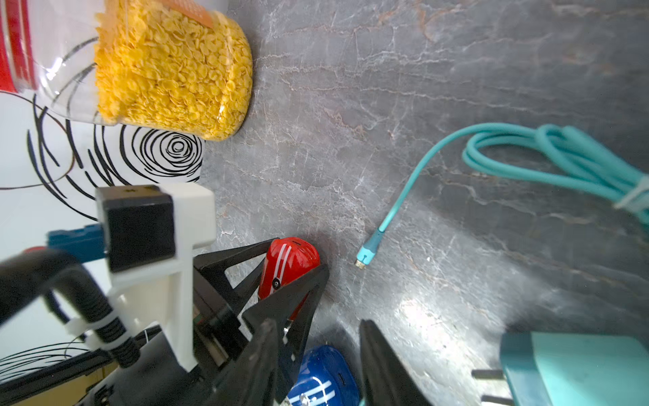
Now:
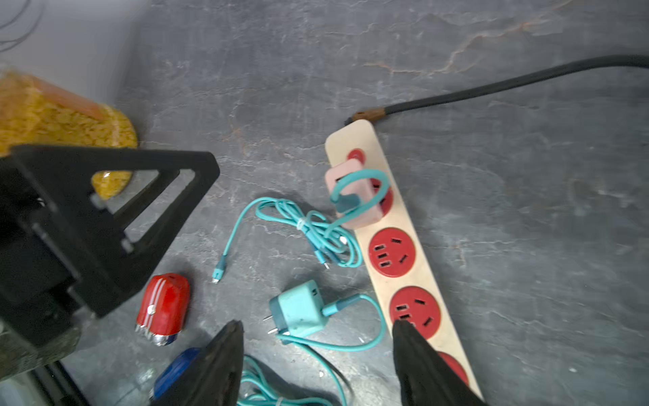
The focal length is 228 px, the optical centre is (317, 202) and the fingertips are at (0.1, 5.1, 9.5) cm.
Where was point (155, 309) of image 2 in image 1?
[281, 282]
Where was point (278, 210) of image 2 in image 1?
[547, 151]
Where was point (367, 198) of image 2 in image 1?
out of view
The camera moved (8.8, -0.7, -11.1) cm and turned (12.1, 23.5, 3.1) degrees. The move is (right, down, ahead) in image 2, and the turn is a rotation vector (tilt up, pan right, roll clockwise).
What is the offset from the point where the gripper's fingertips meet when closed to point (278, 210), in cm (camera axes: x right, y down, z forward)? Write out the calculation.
Match in image 1: (547, 151)
Lens distortion: small
With the camera's turn undone = (547, 151) rotated by (-12.1, -23.5, -3.1) degrees = (404, 200)
Parallax in x = 404 - 278 = 126 px
Pixels from centre = 404 - 317 = 87 px
Depth = (focal length × move right - pixels from centre × move ahead) / parallax = (228 × 8.8 - 87 × (-11.1)) / 126 = (2006.4 - (-965.7)) / 126 = 2972.1 / 126 = 23.6 cm
Right of the camera = (x - centre x) × depth / focal length = (278 - 317) × 23.6 / 228 = -4.0 cm
Down from the camera = (y - centre y) × depth / focal length = (210 - 202) × 23.6 / 228 = 0.8 cm
Offset = (right, down, depth) - fingertips = (-4.0, 0.8, 23.6) - (0.1, 5.1, 9.5) = (-4.1, -4.3, 14.1) cm
Between the fingers? no
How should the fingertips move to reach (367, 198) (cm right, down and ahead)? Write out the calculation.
Match in image 1: out of view, so can't triangulate
Depth by eye ≈ 14.6 cm
Right of the camera = (x - centre x) × depth / focal length = (367 - 317) × 14.6 / 228 = 3.2 cm
Down from the camera = (y - centre y) × depth / focal length = (198 - 202) × 14.6 / 228 = -0.3 cm
Offset = (right, down, depth) - fingertips = (3.2, -0.3, 14.6) - (0.1, 5.1, 9.5) = (3.1, -5.4, 5.1) cm
Between the fingers? no
